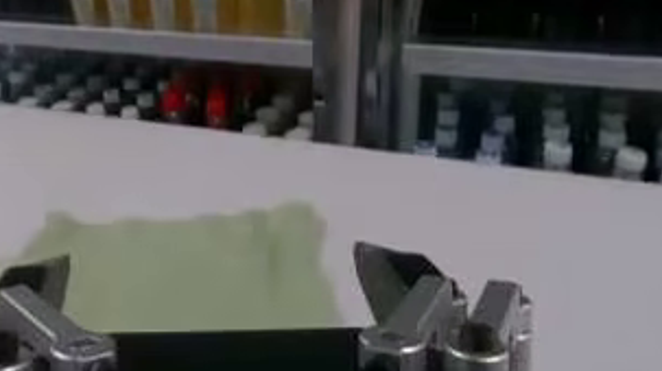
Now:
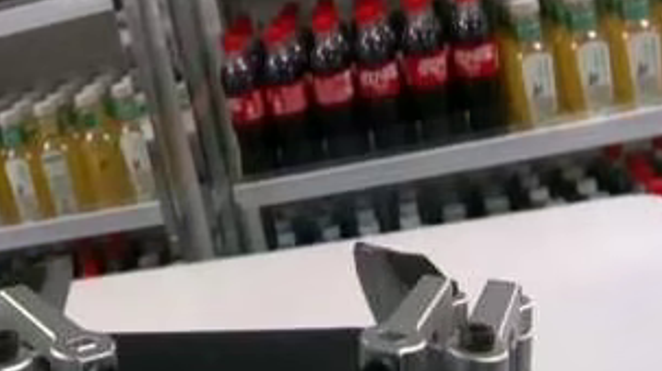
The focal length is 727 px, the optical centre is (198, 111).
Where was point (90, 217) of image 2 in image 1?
[229, 41]
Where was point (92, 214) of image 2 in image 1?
[232, 39]
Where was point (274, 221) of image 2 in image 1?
[436, 94]
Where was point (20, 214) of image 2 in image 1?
[153, 20]
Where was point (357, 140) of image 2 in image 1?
[581, 24]
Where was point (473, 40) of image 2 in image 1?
out of view
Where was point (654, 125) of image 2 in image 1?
out of view
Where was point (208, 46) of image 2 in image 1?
out of view
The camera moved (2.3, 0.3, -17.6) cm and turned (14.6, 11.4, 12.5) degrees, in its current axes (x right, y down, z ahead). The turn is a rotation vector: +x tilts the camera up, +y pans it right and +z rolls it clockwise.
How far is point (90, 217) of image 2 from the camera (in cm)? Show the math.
Same point in image 1: (229, 41)
Lens distortion: small
Without the rotation = (229, 41) rotated by (-14.6, -11.4, -12.5) degrees = (88, 238)
Parallax in y = 238 - 217 = 21 px
Pixels from centre = 238 - 111 = 127 px
Depth = (focal length * move down - pixels from centre * move ahead) / parallax = (727 * 0.3 - 127 * (-17.6)) / 21 = (218.1 - (-2235.2)) / 21 = 2453.3 / 21 = 116.8 cm
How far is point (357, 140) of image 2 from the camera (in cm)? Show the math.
Same point in image 1: (581, 24)
Lens distortion: small
Without the rotation = (581, 24) rotated by (-14.6, -11.4, -12.5) degrees = (404, 150)
Parallax in x = 404 - 357 = 47 px
Pixels from centre = 404 - 198 = 206 px
Depth = (focal length * move right - pixels from centre * move ahead) / parallax = (727 * 2.3 - 206 * (-17.6)) / 47 = (1672.1 - (-3625.6)) / 47 = 5297.7 / 47 = 112.7 cm
